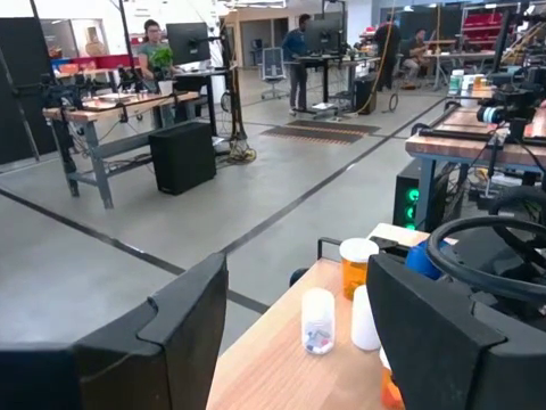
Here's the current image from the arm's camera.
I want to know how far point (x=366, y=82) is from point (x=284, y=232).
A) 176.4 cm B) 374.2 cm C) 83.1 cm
B
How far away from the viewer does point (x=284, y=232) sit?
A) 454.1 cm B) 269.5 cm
B
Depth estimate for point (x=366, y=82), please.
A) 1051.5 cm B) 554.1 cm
B
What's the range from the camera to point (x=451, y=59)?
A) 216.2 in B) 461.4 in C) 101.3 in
A
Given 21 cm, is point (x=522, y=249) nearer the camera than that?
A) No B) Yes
A
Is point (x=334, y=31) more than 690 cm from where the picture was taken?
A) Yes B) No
B
